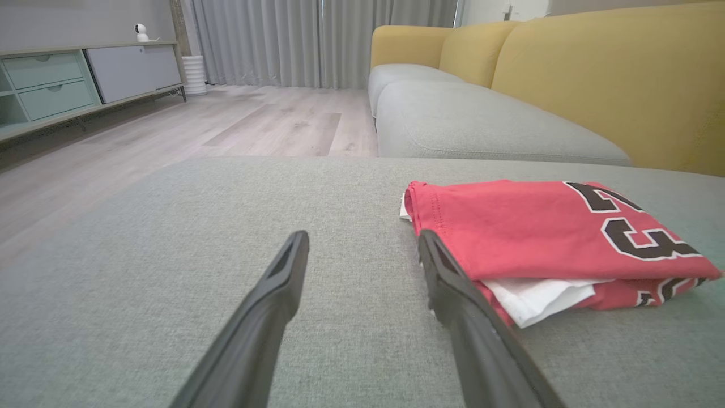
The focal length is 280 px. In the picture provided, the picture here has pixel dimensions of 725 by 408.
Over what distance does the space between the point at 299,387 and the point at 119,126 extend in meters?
2.409

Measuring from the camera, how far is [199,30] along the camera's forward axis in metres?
3.076

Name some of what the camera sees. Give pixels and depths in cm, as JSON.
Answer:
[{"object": "low cabinet", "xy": [68, 79], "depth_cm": 141.4}, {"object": "garment", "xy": [544, 237], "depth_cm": 20.3}]

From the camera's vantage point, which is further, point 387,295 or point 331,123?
point 331,123

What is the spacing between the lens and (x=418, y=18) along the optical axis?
9.984 feet

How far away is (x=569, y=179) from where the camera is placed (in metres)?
0.362

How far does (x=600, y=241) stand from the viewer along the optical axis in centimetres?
20.3

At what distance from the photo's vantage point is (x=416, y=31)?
7.807 ft

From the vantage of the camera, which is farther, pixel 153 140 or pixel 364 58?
pixel 364 58

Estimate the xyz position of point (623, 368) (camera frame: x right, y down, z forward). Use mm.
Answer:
(155, 90, 155)

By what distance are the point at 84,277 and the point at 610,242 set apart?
405 mm

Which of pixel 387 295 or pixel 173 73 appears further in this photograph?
pixel 173 73

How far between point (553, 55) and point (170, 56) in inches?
106.33

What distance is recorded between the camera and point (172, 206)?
0.295m

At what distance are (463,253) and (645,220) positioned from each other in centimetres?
16.5

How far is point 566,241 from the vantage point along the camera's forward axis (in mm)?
201

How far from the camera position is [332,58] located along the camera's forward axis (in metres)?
3.243

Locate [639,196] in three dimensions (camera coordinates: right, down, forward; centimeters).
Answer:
(33.8, -2.5, 32.3)
